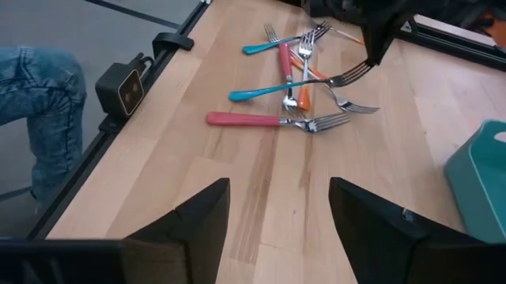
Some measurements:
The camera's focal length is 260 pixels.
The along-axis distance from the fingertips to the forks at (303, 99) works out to 294 mm.
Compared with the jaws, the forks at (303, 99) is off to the right.
